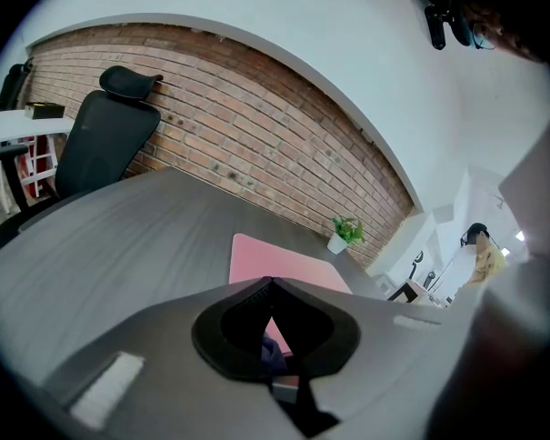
What's the range from the camera to the spot at (340, 236)? -> 717 mm
Find the distance between the spot at (382, 197) and the camera. -> 883 mm
How far from the camera would you say the spot at (369, 218) is? -> 948 mm
Order the spot at (185, 281) and the spot at (145, 196) by distance to the camera: which is closest? -> The spot at (185, 281)
Say the depth of the spot at (286, 119). -> 560 mm
What's the depth to the spot at (172, 171)? -> 509 mm
What distance is there between the spot at (172, 171) and the spot at (340, 236)? -> 908 mm
